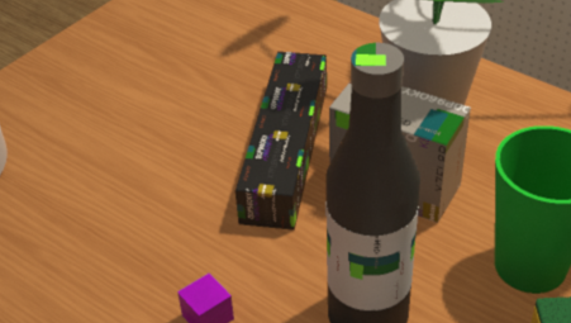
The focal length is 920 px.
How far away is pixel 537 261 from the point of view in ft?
2.14

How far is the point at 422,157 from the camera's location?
2.301 ft

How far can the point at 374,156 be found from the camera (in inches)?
21.53

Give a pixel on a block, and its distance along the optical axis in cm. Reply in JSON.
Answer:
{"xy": [205, 305], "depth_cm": 65.2}

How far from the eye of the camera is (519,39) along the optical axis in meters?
1.24

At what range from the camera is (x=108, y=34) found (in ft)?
3.12

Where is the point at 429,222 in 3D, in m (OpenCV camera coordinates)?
(0.117, 0.049, 0.740)

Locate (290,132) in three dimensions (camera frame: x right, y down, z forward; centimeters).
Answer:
(0.4, -2.4, 76.7)

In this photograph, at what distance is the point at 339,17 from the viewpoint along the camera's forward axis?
0.96 metres

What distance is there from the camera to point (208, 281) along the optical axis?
0.67 m

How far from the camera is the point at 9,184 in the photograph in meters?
0.79
